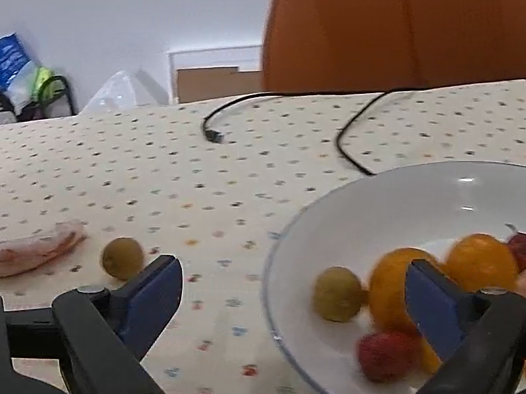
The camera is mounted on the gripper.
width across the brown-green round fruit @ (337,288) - 2.5 cm
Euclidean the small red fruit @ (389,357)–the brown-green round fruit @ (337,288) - 4.4 cm
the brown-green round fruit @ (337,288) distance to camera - 22.5 cm
